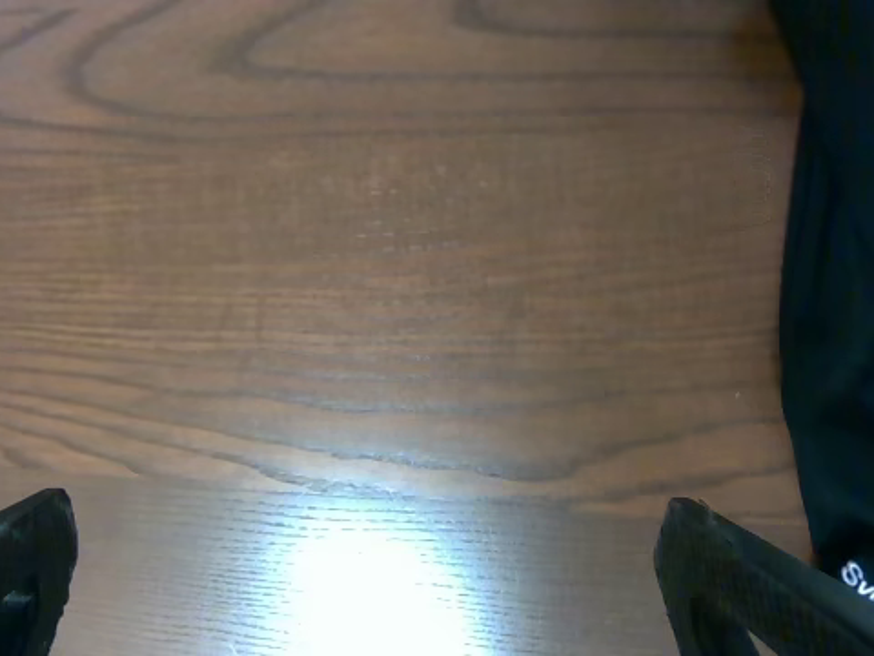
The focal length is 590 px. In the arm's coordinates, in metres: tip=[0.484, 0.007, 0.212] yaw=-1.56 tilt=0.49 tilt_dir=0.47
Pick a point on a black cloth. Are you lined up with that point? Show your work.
Black cloth: at (863, 401)
Going straight down, the gripper lands at: (465, 395)
Gap right in the image: about 0.170 m
Gap up in the image: about 0.004 m
Image right, in the arm's axes = (cos(yaw), sin(yaw)) = (cos(-1.56), sin(-1.56)) = (0.011, -1.000)
Image up, in the arm's axes = (-sin(yaw), cos(yaw)) = (1.000, 0.011)
Move = gap right * image right + gap up * image up = 0.170 * (0.011, -1.000) + 0.004 * (1.000, 0.011) = (0.006, -0.170) m
Target = tip + move = (0.484, 0.007) + (0.006, -0.170) = (0.490, -0.163) m
Length of the move = sqrt(0.006^2 + (-0.170)^2) = 0.170 m
Lined up (within 0.02 m)? 0.170 >= 0.02, so no
